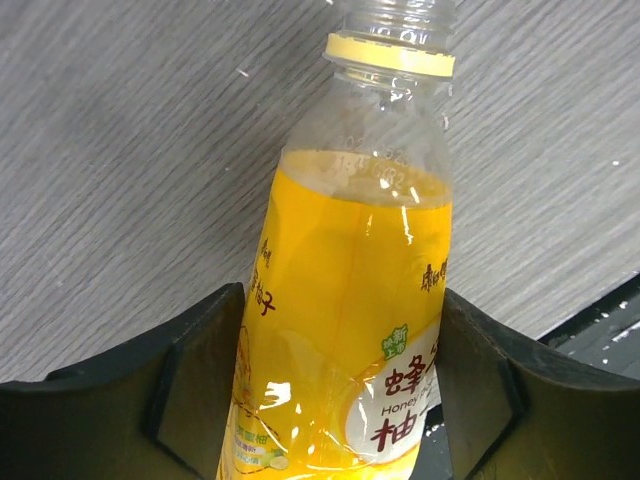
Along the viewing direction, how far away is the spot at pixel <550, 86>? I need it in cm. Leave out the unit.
14.7
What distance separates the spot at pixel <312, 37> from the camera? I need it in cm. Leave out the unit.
13.6
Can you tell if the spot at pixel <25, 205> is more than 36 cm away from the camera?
no
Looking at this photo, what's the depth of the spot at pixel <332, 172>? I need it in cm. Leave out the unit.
10.4
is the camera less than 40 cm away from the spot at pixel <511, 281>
yes
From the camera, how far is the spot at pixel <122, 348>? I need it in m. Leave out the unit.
0.093
